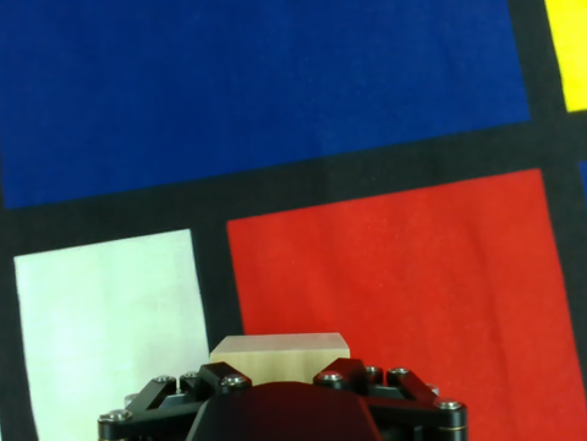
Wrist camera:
| dist the spot at pixel (138, 381) to the spot at pixel (221, 306) (cm) | 6.0 |
| the spot at pixel (568, 361) depth estimate (cm) | 29.5 |
| depth at the spot at pixel (4, 315) (cm) | 30.4 |
| the spot at pixel (38, 359) camera depth (cm) | 30.1 |
| depth of the spot at pixel (221, 306) (cm) | 30.1 |
| the spot at pixel (566, 191) camera depth (cm) | 30.3 |
